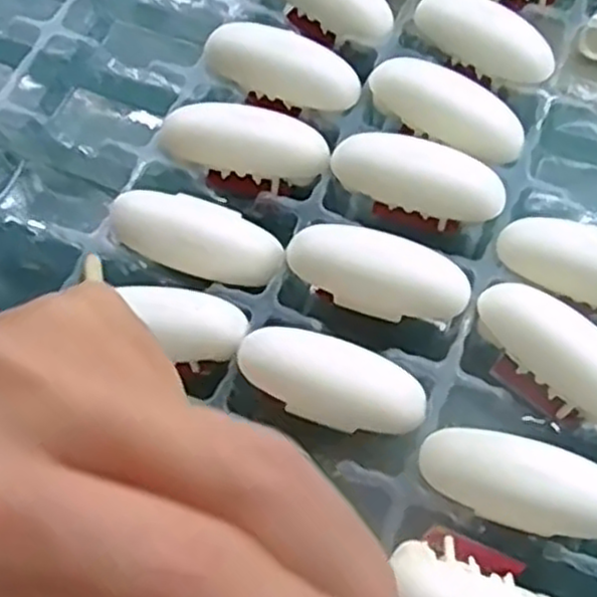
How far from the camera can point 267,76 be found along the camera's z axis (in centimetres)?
31.9

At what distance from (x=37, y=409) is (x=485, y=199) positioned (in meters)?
0.21

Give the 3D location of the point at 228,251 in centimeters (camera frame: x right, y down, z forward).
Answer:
(-2.6, -1.8, 29.1)

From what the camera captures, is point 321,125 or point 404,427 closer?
point 404,427

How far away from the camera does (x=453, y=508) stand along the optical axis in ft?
0.81

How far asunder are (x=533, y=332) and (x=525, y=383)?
0.02 m

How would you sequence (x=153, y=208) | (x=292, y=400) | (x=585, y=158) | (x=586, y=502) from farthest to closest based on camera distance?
(x=585, y=158), (x=153, y=208), (x=292, y=400), (x=586, y=502)

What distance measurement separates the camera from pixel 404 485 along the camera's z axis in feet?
0.82

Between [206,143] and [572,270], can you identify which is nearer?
[572,270]

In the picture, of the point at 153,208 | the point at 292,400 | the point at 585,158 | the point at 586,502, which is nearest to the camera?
the point at 586,502

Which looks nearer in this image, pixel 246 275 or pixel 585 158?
pixel 246 275

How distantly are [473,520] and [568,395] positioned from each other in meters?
0.06

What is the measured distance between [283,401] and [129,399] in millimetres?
151

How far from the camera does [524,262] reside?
279mm

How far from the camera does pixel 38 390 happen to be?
113 millimetres

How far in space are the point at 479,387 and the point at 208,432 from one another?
6.59 inches

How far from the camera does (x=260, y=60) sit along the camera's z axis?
31.6 cm

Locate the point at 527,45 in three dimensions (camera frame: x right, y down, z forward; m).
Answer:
(0.097, -0.107, 0.316)

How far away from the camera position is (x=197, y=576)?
9.8cm

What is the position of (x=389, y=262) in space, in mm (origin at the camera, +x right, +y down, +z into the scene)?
(33, -13, 273)

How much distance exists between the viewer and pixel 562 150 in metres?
0.33

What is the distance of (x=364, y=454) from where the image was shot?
265 mm
